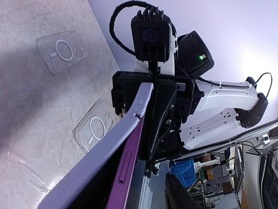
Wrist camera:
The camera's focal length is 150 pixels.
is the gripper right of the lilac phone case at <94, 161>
yes

